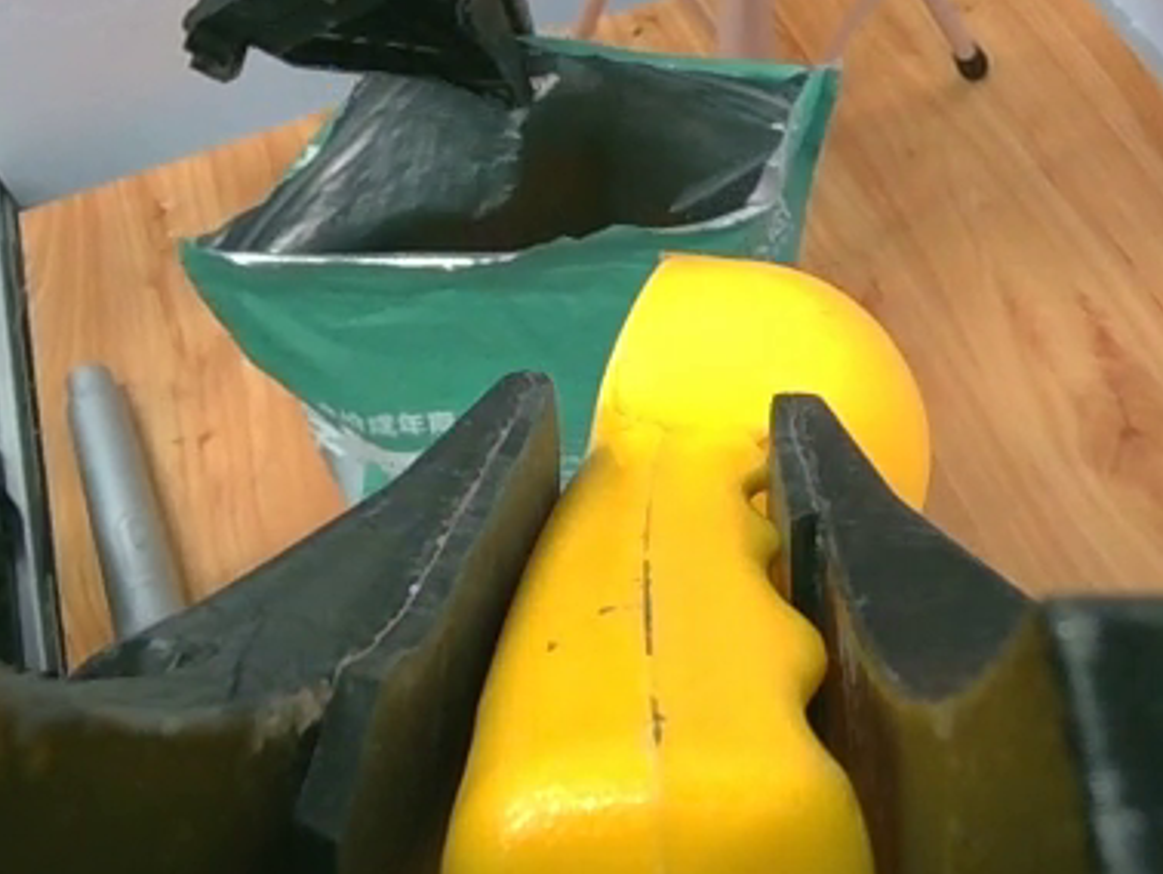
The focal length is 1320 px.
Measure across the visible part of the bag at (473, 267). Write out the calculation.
Real span ≈ 15.7 cm
Endpoints: (311, 419), (699, 58)
Span in pixels = sqrt((699 - 311)^2 + (419 - 58)^2) = 530 px
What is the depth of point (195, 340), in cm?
77.5
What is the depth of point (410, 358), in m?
0.37
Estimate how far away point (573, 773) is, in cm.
6.8
